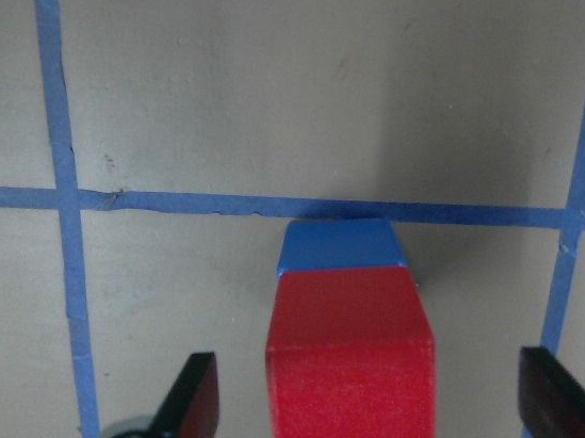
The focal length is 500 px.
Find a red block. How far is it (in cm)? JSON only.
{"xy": [350, 354], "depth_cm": 14.2}
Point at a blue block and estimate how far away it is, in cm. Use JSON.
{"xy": [339, 244], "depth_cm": 20.6}
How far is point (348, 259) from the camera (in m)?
0.193
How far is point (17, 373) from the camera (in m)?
0.255
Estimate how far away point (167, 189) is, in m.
0.229
